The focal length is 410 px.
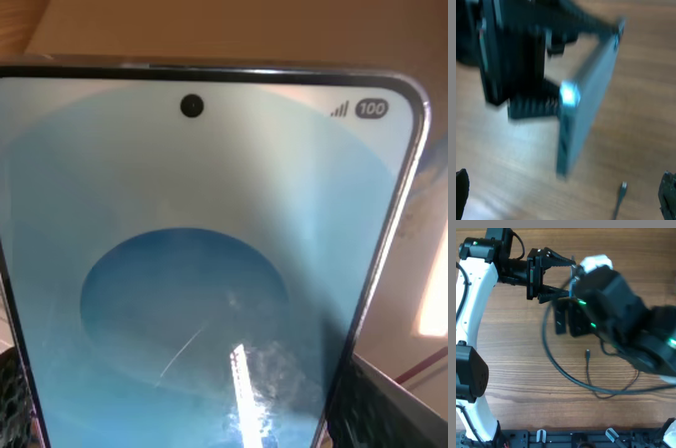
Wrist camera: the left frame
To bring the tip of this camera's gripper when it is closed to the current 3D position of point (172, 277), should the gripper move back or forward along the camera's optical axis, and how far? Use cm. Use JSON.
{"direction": "back", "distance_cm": 1.9}

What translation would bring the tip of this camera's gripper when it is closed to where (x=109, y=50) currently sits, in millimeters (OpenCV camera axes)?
(-222, -389, 708)

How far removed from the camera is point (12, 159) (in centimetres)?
6.3

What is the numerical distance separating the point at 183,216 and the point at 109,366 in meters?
0.038

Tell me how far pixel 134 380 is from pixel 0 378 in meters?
0.026

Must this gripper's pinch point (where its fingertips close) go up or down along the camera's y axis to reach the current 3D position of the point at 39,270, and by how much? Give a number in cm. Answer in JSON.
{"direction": "up", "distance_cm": 2.5}

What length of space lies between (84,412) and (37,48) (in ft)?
2.915

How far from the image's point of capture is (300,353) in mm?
84

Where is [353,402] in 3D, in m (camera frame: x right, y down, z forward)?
(0.025, 0.035, 0.082)

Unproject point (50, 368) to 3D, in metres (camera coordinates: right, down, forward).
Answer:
(-0.037, 0.031, 0.082)

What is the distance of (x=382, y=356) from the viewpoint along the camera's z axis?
2764 mm

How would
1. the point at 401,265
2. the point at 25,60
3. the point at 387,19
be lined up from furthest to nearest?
1. the point at 401,265
2. the point at 387,19
3. the point at 25,60

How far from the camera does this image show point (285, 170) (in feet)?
0.222

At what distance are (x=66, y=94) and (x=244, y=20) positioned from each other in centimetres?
81.5

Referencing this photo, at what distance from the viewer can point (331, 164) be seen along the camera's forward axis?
0.067 metres

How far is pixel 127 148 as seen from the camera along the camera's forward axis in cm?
6.4

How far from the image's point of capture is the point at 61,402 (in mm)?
86

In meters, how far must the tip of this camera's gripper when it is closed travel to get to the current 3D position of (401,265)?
2.749

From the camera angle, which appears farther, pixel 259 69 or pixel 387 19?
pixel 387 19

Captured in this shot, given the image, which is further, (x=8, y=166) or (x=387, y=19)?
(x=387, y=19)

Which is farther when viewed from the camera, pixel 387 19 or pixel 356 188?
pixel 387 19

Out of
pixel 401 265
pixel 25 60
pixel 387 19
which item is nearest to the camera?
pixel 25 60

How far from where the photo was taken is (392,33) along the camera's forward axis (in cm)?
78.5

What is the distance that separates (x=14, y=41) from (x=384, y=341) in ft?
8.962

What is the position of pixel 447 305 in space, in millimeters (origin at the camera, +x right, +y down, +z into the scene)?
(1096, 404, 2103)

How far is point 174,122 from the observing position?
2.48 inches
